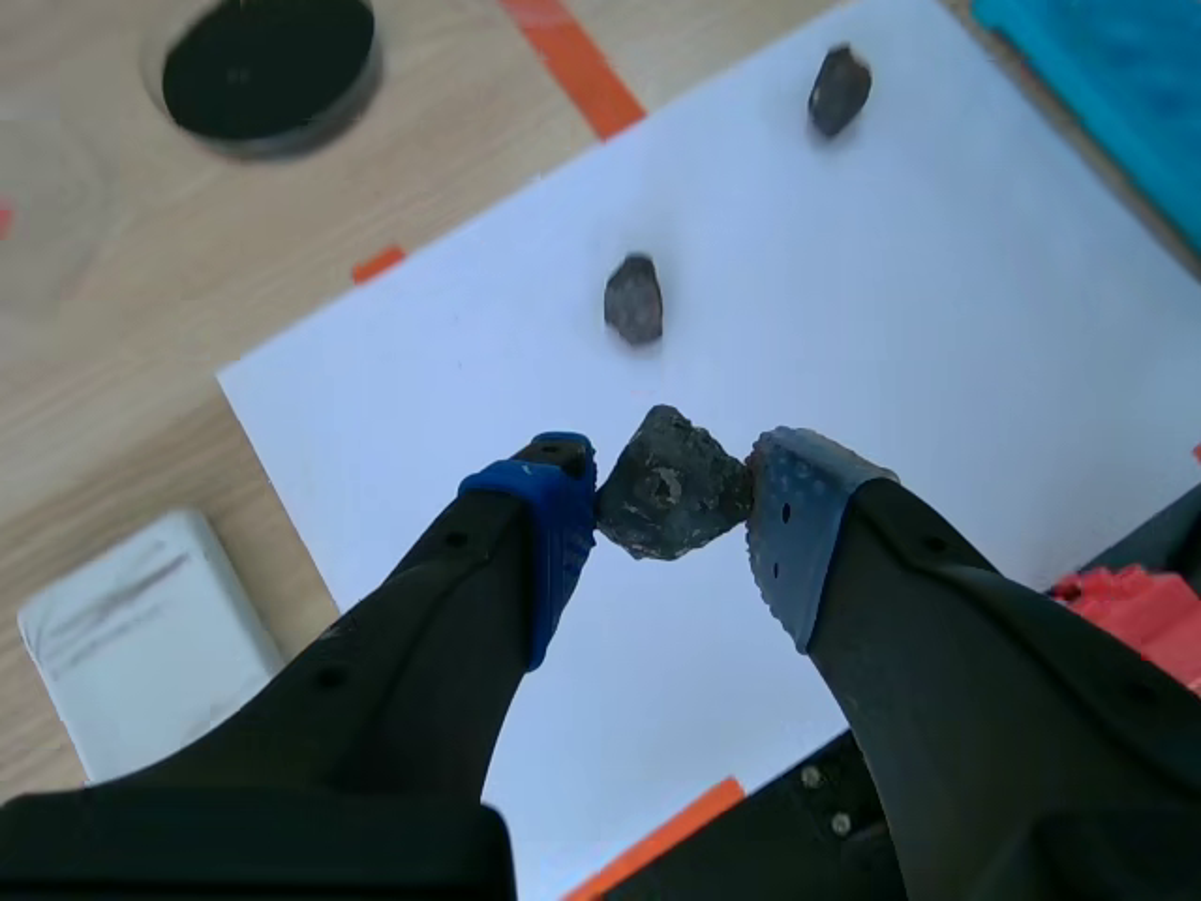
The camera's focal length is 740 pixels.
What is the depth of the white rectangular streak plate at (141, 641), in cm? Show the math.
Actual size ~ 6.3 cm
Edges: (51, 697), (245, 592)
Apparent size = sqrt((245 - 51)**2 + (697 - 592)**2) = 221 px
Depth = focal length * actual size / apparent size = 740 * 6.3 / 221 = 21.1 cm
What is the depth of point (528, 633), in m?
0.12
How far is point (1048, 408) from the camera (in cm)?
23.7
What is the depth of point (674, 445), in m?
0.13
